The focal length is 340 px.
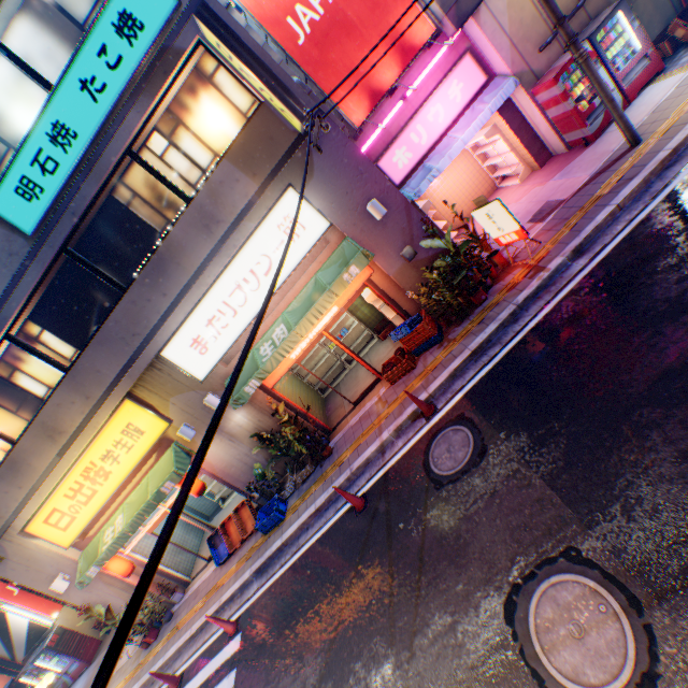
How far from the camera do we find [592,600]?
375cm

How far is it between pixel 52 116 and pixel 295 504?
10568mm

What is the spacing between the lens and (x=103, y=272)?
827 cm

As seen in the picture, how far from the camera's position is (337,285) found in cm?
813

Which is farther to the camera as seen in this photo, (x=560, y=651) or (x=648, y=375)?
(x=648, y=375)

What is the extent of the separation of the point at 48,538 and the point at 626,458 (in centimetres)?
1470

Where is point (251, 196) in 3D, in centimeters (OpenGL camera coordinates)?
(-215, 342, -796)

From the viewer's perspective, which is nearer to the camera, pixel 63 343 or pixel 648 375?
pixel 648 375

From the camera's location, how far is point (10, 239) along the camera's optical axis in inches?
303

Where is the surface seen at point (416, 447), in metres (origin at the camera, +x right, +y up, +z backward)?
(1.59, -2.28, -7.55)

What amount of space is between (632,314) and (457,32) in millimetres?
8040

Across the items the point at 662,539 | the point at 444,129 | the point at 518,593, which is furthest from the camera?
the point at 444,129

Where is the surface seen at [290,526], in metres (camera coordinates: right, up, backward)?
(-1.42, -4.86, -9.17)

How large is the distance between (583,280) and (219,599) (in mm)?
12144

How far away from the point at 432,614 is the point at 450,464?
7.66ft

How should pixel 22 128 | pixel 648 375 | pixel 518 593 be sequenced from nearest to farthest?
pixel 518 593
pixel 648 375
pixel 22 128

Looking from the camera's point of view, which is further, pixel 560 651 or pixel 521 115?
pixel 521 115

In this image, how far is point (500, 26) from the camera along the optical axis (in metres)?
8.97

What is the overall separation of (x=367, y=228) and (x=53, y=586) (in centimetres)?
1402

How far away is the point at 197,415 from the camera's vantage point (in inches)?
390

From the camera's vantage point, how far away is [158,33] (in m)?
6.76

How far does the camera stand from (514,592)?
4371 mm

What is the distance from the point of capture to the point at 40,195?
292 inches
